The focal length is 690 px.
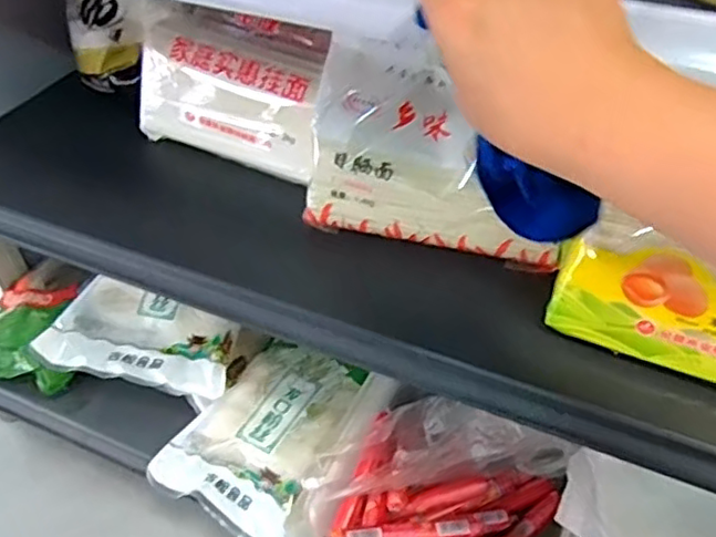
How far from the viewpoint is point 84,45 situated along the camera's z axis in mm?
809

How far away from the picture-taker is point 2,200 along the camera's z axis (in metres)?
0.72

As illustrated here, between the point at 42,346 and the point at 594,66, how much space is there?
72.6 centimetres

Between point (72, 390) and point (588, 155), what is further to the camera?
point (72, 390)

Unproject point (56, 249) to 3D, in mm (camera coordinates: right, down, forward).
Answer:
(-291, -18, 679)

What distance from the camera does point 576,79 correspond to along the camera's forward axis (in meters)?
0.28

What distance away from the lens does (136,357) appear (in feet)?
2.64

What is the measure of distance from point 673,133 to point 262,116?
19.82 inches

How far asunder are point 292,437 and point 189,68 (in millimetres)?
404

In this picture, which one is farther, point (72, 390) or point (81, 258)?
point (72, 390)

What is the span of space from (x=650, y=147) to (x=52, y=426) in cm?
80.9

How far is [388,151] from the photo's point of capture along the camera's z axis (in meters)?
0.61

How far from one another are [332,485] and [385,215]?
0.25 m

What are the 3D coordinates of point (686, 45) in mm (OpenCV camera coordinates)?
(163, -110, 342)

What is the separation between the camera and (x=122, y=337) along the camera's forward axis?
2.709ft

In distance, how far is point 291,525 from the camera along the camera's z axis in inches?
24.81

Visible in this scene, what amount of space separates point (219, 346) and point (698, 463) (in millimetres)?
501

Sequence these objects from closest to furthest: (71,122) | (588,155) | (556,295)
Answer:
(588,155), (556,295), (71,122)

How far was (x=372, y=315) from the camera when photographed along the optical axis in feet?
2.13

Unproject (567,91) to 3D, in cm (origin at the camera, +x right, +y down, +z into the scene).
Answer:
(8.4, -7.1, 27.7)

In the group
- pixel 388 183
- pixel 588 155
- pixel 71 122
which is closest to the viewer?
pixel 588 155

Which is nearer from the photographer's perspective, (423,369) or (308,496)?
(423,369)

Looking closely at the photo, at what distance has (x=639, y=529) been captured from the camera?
0.64 m
